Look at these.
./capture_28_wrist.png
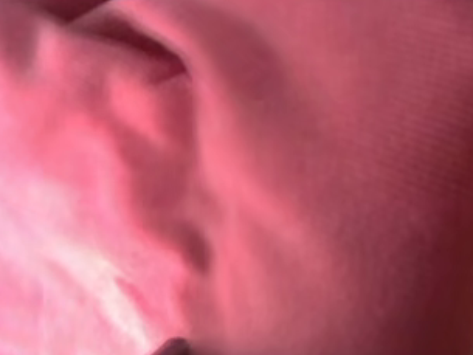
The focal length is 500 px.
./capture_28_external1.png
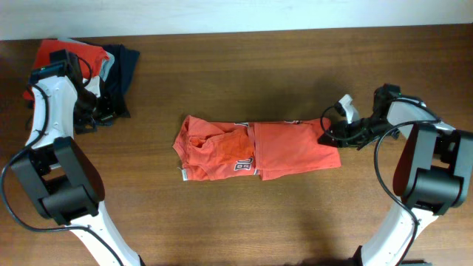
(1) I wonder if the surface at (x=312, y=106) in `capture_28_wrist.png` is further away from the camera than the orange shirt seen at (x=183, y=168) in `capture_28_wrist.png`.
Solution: nope
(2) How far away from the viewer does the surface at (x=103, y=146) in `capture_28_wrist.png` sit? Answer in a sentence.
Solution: The z-distance from the camera to the surface at (x=103, y=146) in `capture_28_wrist.png` is 11.0 centimetres.
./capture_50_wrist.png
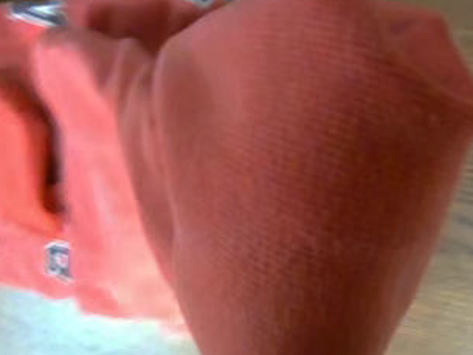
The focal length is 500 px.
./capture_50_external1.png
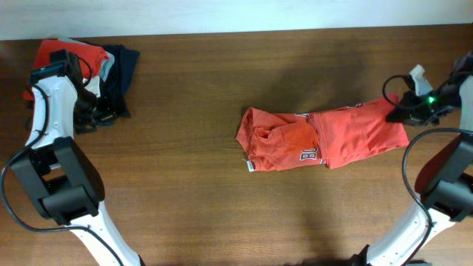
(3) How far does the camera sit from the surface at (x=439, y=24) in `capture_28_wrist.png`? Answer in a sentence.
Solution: The surface at (x=439, y=24) in `capture_28_wrist.png` has a depth from the camera of 6.9 centimetres.
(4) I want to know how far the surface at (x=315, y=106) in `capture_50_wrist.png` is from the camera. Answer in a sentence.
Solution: Along the camera's viewing axis, the surface at (x=315, y=106) in `capture_50_wrist.png` is 7.2 centimetres out.
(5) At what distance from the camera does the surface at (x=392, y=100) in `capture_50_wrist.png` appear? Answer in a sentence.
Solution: The surface at (x=392, y=100) in `capture_50_wrist.png` has a depth from the camera of 7.0 centimetres.
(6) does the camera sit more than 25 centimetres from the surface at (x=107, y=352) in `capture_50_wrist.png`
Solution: yep
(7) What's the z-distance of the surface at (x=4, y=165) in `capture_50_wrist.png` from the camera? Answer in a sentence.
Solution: From where the picture was taken, the surface at (x=4, y=165) in `capture_50_wrist.png` is about 27.7 centimetres away.
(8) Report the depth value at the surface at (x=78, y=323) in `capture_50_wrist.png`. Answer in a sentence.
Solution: The distance between the camera and the surface at (x=78, y=323) in `capture_50_wrist.png` comes out to 34.2 centimetres.
